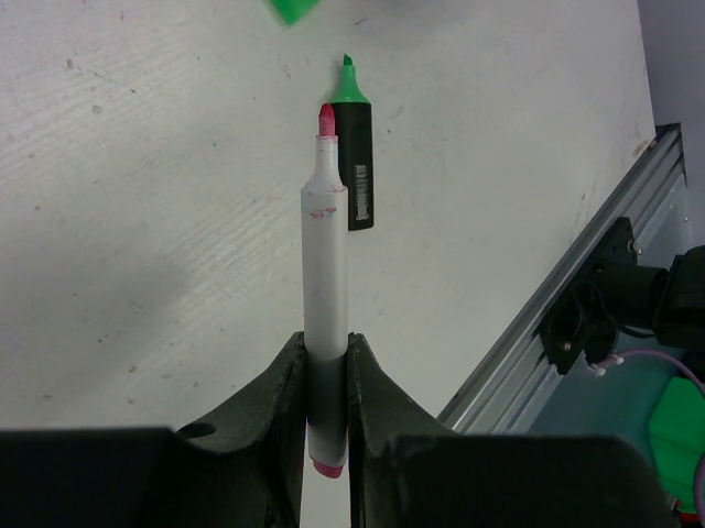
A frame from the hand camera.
> Depth estimate for the spot at pixel (442, 84), please. Answer in a sentence.
The distance between the lens and the spot at pixel (442, 84) is 30.5 cm.
> Depth reading at the spot at pixel (541, 400)? Answer in a sentence.
The distance from the camera to the spot at pixel (541, 400) is 42.8 cm.
> Compute the depth of the spot at pixel (212, 307) in camera coordinates. Answer in a sentence.
From where the picture was taken, the spot at pixel (212, 307) is about 22.1 cm away.
> What is the distance between the camera and the spot at pixel (268, 322)? Answer in a sentence.
The distance from the camera to the spot at pixel (268, 322) is 24.1 cm.
> What's the distance to the spot at pixel (655, 320) from the camera position? Answer in a sentence.
In this image, the depth of the spot at pixel (655, 320) is roughly 38.1 cm.
